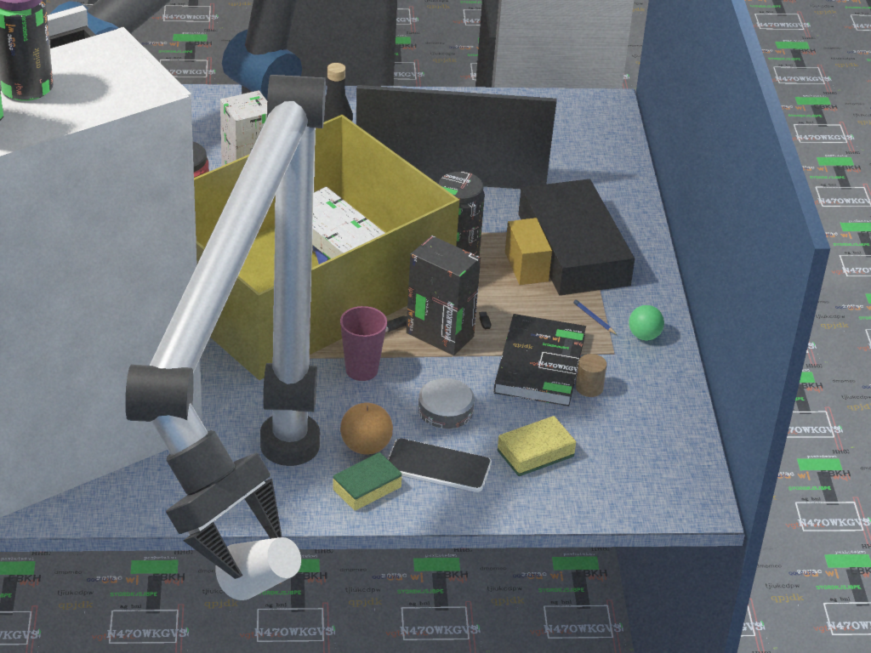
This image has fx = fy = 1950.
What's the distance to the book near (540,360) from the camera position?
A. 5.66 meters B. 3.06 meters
B
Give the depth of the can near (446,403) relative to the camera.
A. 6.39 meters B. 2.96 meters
B
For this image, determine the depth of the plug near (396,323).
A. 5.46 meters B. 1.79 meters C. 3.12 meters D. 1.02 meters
C
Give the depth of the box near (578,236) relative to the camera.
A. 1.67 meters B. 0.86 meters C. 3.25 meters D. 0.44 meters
C
